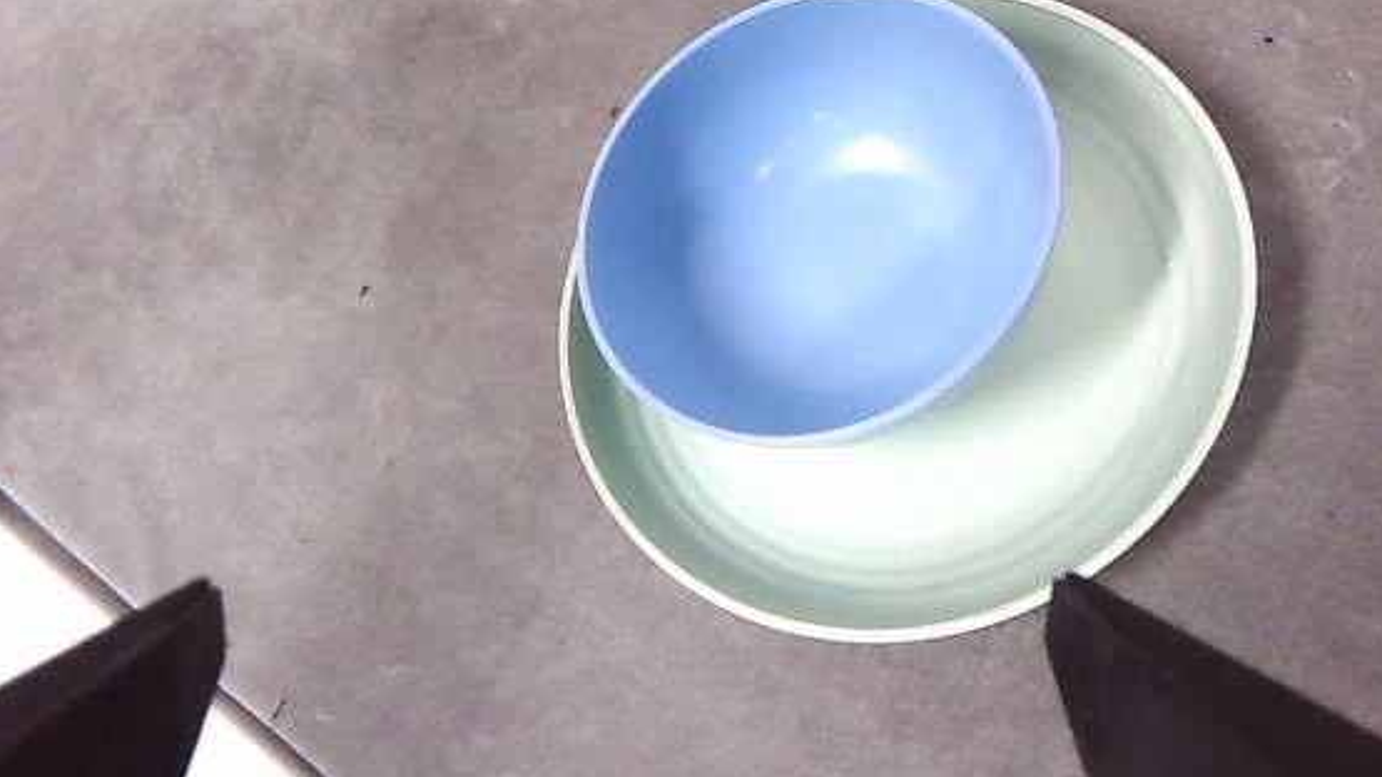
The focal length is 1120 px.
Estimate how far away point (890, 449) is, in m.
0.33
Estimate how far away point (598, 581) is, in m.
0.36
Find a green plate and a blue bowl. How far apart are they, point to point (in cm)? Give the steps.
Green plate: at (940, 526), depth: about 31.7 cm
Blue bowl: at (817, 232), depth: about 35.9 cm
Offset in the image plane: about 9.1 cm
Depth offset = 35.9 - 31.7 = 4.2 cm
Total distance = sqrt(offset in the image plane^2 + depth offset^2) = sqrt(9.1^2 + 4.2^2) = 10.0 cm
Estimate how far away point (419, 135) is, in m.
0.46
